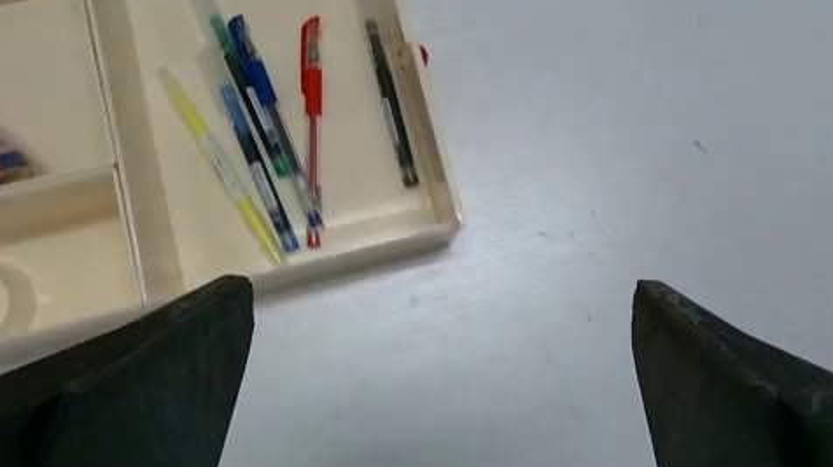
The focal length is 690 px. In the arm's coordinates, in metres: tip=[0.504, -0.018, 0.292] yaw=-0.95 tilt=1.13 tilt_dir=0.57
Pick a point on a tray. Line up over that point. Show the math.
Tray: pixel (345, 0)
Spot straight below the gripper: (408, 352)
Gap right in the image ≈ -0.048 m
Gap up in the image ≈ 0.229 m
Image right, in the arm's axes = (cos(yaw), sin(yaw)) = (cos(-0.95), sin(-0.95)) = (0.582, -0.813)
Image up, in the arm's axes = (-sin(yaw), cos(yaw)) = (0.813, 0.582)
Move = gap right * image right + gap up * image up = -0.048 * (0.582, -0.813) + 0.229 * (0.813, 0.582) = (0.158, 0.172) m
New position = tip + move = (0.504, -0.018) + (0.158, 0.172) = (0.662, 0.154) m
Length of the move = sqrt(0.158^2 + 0.172^2) = 0.234 m
Lined up already (within 0.02 m)? 0.234 >= 0.02, so no
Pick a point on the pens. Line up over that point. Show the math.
Pens: pixel (266, 132)
Spot straight below the gripper: (408, 352)
Gap right in the image ≈ -0.092 m
Gap up in the image ≈ 0.134 m
Image right, in the arm's axes = (cos(yaw), sin(yaw)) = (cos(-0.95), sin(-0.95)) = (0.582, -0.813)
Image up, in the arm's axes = (-sin(yaw), cos(yaw)) = (0.813, 0.582)
Move = gap right * image right + gap up * image up = -0.092 * (0.582, -0.813) + 0.134 * (0.813, 0.582) = (0.055, 0.153) m
New position = tip + move = (0.504, -0.018) + (0.055, 0.153) = (0.559, 0.135) m
Length of the move = sqrt(0.055^2 + 0.153^2) = 0.163 m
Lined up already (within 0.02 m)? 0.163 >= 0.02, so no
